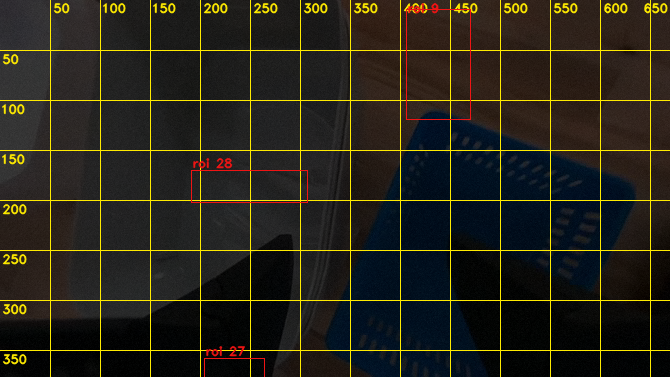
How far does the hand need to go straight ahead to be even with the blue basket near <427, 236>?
5.0in

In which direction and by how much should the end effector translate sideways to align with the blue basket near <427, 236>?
right: 2.1in

